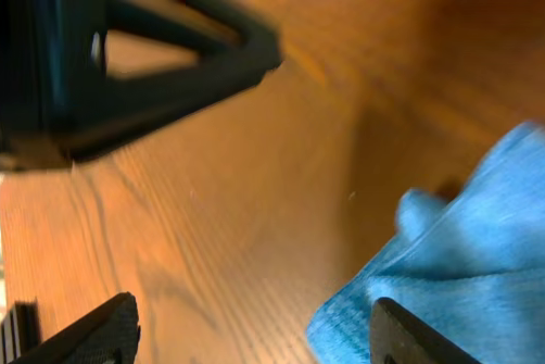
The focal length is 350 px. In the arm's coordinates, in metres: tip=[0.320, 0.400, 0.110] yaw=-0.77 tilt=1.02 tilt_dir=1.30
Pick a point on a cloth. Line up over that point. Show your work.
Cloth: at (488, 264)
Where the gripper would land: (390, 337)
Error right in the image ≈ 0.052 m
Error up in the image ≈ 0.024 m
Image right, in the arm's axes = (cos(yaw), sin(yaw)) = (cos(-0.77), sin(-0.77)) = (0.718, -0.696)
Image up, in the arm's axes = (-sin(yaw), cos(yaw)) = (0.696, 0.718)
Move = error right · image right + error up · image up = 0.052 · (0.718, -0.696) + 0.024 · (0.696, 0.718) = (0.054, -0.019) m
Target = tip + move = (0.320, 0.400) + (0.054, -0.019) = (0.374, 0.381) m
Distance to move = √(0.054² + (-0.019)²) = 0.057 m
Lined up to begin with (within 0.02 m)? 0.057 ≥ 0.02, so no
